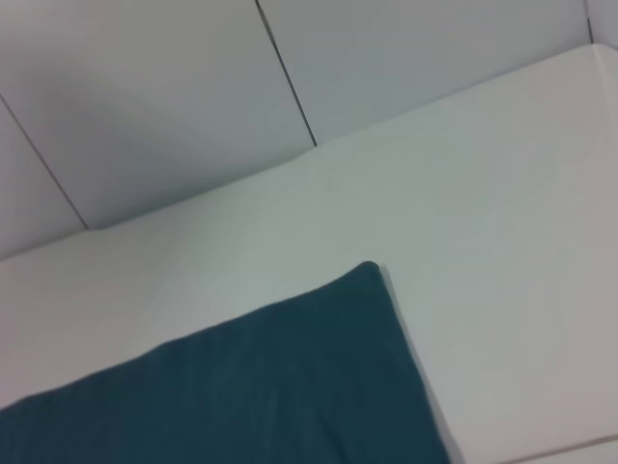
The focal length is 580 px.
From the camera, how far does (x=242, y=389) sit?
44.7 centimetres

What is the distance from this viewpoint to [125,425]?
46.7cm

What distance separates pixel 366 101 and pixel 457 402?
53.5cm

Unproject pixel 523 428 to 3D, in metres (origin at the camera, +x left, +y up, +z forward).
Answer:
(-0.116, -0.108, 0.328)

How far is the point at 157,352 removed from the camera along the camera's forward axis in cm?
53.9

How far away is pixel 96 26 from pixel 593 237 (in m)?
0.639

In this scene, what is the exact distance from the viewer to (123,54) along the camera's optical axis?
77.5 centimetres

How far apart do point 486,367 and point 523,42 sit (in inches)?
21.74

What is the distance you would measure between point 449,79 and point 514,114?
0.143m

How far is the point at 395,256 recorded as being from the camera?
0.526 m

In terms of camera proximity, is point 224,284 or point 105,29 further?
point 105,29

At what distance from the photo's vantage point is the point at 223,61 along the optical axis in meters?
0.777

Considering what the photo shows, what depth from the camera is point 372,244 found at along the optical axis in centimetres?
56.0

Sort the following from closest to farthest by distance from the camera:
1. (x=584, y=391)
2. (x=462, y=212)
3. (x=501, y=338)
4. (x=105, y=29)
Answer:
(x=584, y=391) < (x=501, y=338) < (x=462, y=212) < (x=105, y=29)

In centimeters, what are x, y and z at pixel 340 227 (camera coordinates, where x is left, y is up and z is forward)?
(-2.7, 0.7, 61.4)

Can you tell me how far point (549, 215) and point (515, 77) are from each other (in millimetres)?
353

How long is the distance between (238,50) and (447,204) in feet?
1.219

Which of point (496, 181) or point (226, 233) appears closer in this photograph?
point (496, 181)

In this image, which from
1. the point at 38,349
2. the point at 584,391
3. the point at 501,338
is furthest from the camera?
the point at 38,349

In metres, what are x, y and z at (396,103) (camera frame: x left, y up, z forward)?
(-0.113, 0.181, 0.815)

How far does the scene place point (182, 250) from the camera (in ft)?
2.365

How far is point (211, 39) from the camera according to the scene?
2.502 feet

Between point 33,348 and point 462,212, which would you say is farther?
point 33,348
